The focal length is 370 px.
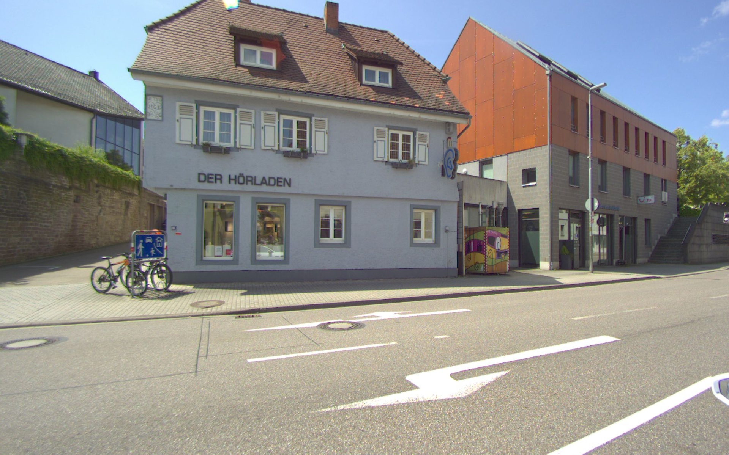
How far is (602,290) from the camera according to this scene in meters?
11.4

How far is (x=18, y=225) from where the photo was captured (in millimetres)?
15353

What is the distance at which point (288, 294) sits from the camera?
993cm

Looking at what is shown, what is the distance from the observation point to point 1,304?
809 cm

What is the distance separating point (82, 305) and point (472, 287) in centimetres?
995

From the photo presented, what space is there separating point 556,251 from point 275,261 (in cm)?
1405

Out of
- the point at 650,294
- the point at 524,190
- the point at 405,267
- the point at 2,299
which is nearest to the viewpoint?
the point at 2,299

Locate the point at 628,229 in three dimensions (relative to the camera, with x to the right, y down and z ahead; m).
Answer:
(17.43, -0.07, 24.95)

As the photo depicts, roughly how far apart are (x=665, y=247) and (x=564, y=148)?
13.1 m

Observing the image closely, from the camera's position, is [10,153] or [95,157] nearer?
[10,153]

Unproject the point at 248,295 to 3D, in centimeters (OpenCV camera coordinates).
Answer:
(-302, 160, 951)

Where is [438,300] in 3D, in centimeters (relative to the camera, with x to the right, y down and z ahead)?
(187, 176, 980)

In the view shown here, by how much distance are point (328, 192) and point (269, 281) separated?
334cm

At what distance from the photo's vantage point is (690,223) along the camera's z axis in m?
25.4

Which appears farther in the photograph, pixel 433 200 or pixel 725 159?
pixel 725 159

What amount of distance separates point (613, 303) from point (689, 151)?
33736mm

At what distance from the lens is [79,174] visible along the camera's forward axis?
2011 centimetres

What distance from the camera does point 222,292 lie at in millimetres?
9795

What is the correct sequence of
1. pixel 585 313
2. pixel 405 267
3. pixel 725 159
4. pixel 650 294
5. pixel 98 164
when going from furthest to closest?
pixel 725 159, pixel 98 164, pixel 405 267, pixel 650 294, pixel 585 313

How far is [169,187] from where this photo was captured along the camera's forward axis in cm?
1099

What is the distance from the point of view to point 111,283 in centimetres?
934

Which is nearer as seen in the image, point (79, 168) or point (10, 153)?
point (10, 153)

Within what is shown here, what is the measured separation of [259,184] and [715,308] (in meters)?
11.8
